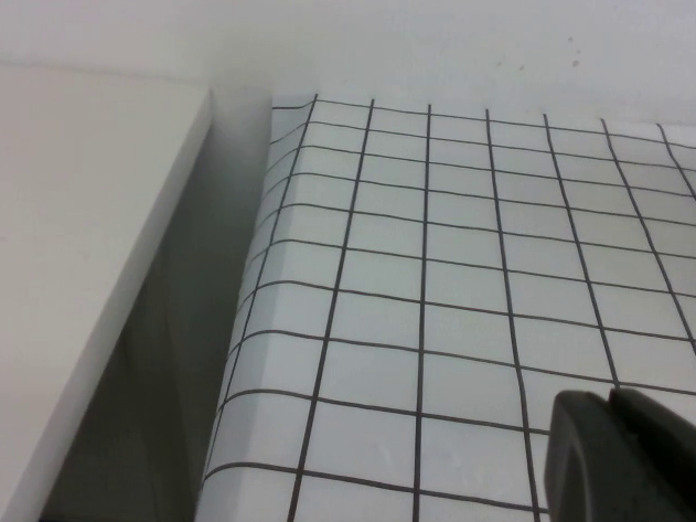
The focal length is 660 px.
[request] Find the depth of the spot at (224,441). Answer in cm.
[reply] Around 28.4 cm.
[request] Find the depth of the spot at (224,437). Answer in cm.
[reply] Around 28.6 cm.
[request] Find the depth of the spot at (486,216). Answer in cm.
[reply] Around 41.9 cm.
[request] Find the depth of the spot at (86,65). Answer in cm.
[reply] Around 52.9 cm.
[request] Find the depth of the spot at (639,223). Answer in cm.
[reply] Around 42.9 cm.
[request] Find the depth of the spot at (265,232). Answer in cm.
[reply] Around 40.8 cm.
[request] Quick check: how far is the spot at (261,68) from the spot at (486,216) in cm?
[reply] Around 22.2 cm.
[request] Estimate the distance from the camera to the spot at (261,68). Answer in cm.
[reply] Around 52.2 cm.
